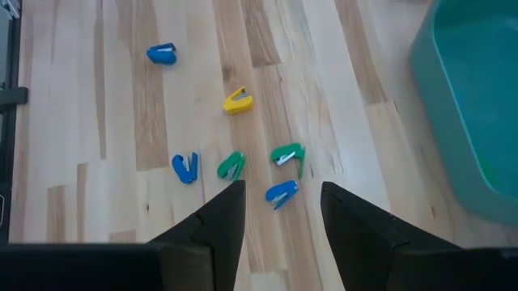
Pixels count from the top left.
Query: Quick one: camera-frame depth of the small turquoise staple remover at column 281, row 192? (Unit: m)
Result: 0.306 metres
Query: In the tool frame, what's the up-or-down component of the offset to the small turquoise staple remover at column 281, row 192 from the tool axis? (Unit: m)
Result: 0.102 metres down
